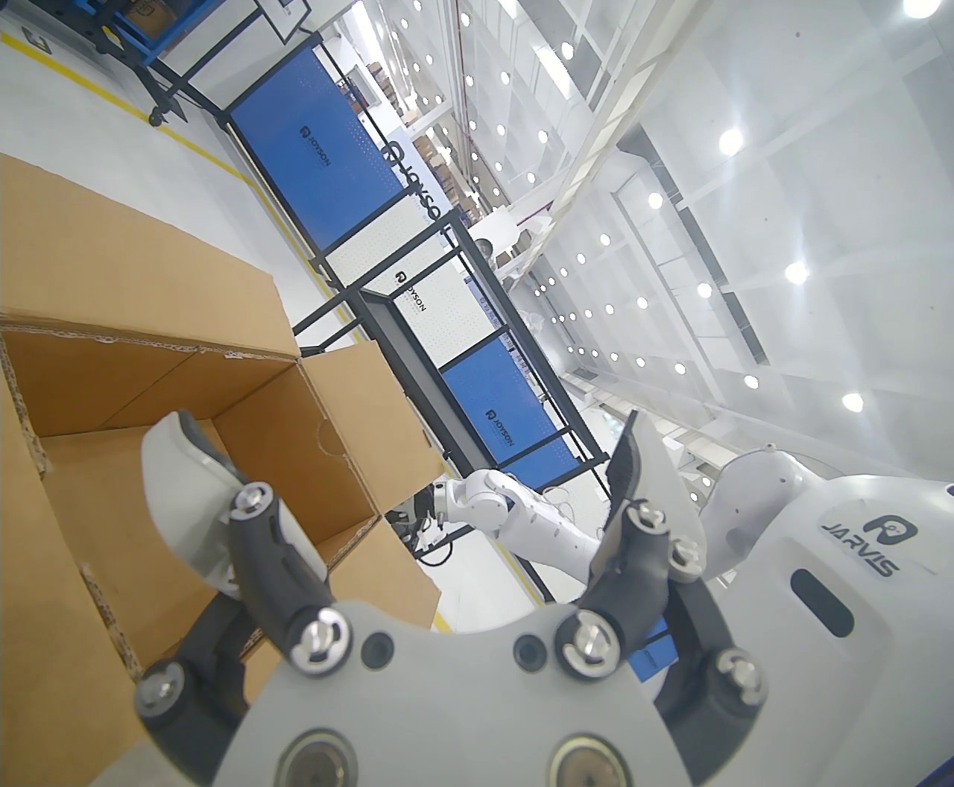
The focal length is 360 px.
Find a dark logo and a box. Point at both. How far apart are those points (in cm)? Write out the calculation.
Dark logo: at (313, 143), depth ≈ 281.7 cm
Box: at (127, 320), depth ≈ 24.4 cm
Offset in the image plane ≈ 223.6 cm
Depth offset = 281.7 − 24.4 = 257.3 cm
Total distance = √(offset in the image plane² + depth offset²) = √(223.6² + 257.3²) = 340.9 cm
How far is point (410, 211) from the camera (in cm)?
294.5
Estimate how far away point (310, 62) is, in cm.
270.3
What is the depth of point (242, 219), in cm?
230.8
